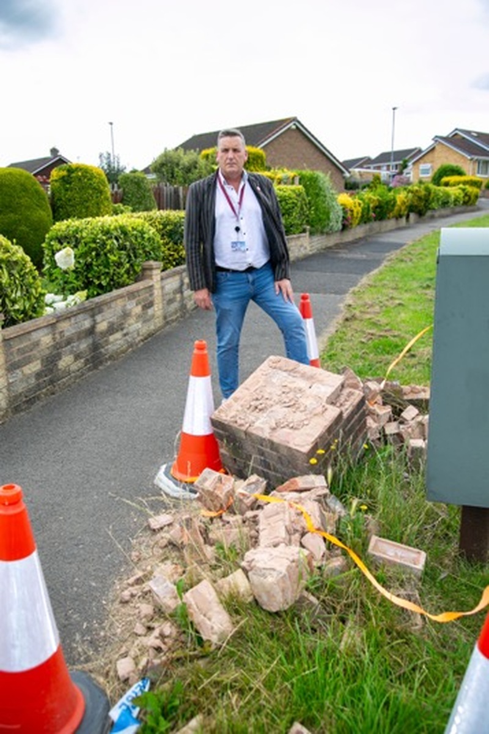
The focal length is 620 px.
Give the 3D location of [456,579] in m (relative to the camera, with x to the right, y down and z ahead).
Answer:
(0.93, 0.93, 2.73)

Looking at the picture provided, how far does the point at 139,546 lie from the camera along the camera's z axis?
10.4ft

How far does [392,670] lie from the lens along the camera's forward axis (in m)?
2.17

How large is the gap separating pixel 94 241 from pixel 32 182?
4.84 meters

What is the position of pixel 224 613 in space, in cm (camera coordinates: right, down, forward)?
(-8, 91, 231)

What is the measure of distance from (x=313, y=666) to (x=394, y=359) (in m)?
4.27

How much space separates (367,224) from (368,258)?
590 centimetres

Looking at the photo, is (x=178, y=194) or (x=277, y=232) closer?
(x=277, y=232)

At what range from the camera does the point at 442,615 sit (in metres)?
2.37

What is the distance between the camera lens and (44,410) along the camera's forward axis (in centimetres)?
508

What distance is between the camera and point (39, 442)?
14.7ft

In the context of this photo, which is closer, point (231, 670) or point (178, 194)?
point (231, 670)

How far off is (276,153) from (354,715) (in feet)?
119

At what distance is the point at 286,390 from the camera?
3604mm

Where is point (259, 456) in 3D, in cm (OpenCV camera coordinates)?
(8, 48, 336)

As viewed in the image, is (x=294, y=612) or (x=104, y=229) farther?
(x=104, y=229)

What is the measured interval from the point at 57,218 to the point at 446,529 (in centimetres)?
1067

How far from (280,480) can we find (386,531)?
2.04ft

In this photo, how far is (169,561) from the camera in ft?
9.57

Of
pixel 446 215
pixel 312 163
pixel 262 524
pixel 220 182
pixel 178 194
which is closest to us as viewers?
pixel 262 524

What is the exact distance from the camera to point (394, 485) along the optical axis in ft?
10.6

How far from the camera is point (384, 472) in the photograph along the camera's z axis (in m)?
3.49

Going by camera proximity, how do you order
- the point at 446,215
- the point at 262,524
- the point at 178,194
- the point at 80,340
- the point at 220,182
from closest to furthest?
the point at 262,524
the point at 220,182
the point at 80,340
the point at 178,194
the point at 446,215
